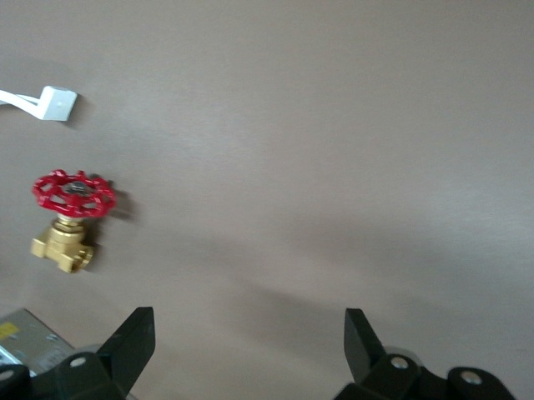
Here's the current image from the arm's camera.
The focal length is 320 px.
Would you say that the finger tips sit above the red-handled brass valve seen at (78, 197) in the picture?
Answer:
No.
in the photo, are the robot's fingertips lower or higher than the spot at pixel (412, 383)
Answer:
Higher.
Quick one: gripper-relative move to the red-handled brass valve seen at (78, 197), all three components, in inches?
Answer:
4.7 in to the left, 2.4 in up and 2.4 in forward.
